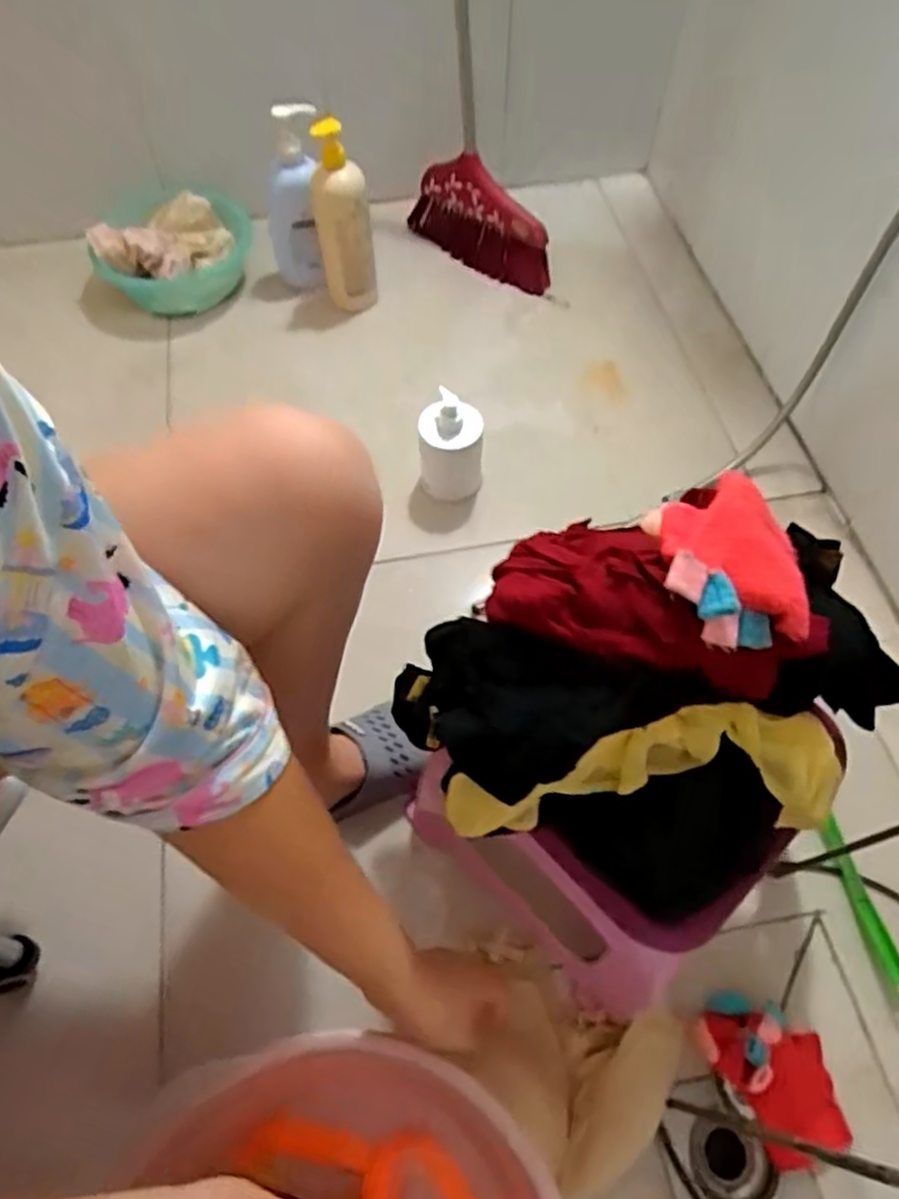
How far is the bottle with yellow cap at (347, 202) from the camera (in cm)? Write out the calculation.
Endpoints: (328, 115), (354, 312)
Physical size ≈ 30.5 cm
Size in pixels = √((354 − 328)² + (312 − 115)²) = 199 px
Focal length ≈ 730 px
Depth = focal length × physical size / size in pixels = 730 × 30.5 / 199 = 111.9 cm
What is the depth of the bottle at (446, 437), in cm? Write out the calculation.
Endpoints: (446, 387), (440, 501)
Physical size ≈ 15.2 cm
Size in pixels = √((446 − 440)² + (501 − 387)²) = 114 px
Depth = focal length × physical size / size in pixels = 730 × 15.2 / 114 = 97.3 cm
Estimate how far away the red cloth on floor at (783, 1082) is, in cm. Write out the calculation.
Endpoints: (724, 992), (827, 1148)
Physical size ≈ 17.1 cm
Size in pixels = √((827 − 724)² + (1148 − 992)²) = 187 px
Depth = focal length × physical size / size in pixels = 730 × 17.1 / 187 = 66.8 cm
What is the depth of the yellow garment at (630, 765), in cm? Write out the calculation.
Endpoints: (448, 780), (842, 773)
Physical size ≈ 25.3 cm
Size in pixels = √((842 − 448)² + (780 − 773)²) = 394 px
Depth = focal length × physical size / size in pixels = 730 × 25.3 / 394 = 46.9 cm
